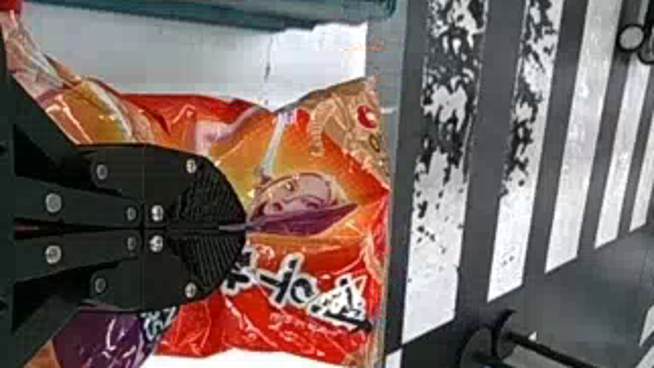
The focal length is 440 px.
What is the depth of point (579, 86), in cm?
277.8
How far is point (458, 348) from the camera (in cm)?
242.8
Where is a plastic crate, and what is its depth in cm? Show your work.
Location: (248, 7)
Edges: (78, 8), (395, 8)
Size in the image = 395 − 78 = 317 px
Actual size ≈ 24.3 cm
Distance from the camera = focal length × actual size ÷ size in the image = 440 × 24.3 ÷ 317 = 33.7 cm
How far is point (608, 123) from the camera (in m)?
3.28
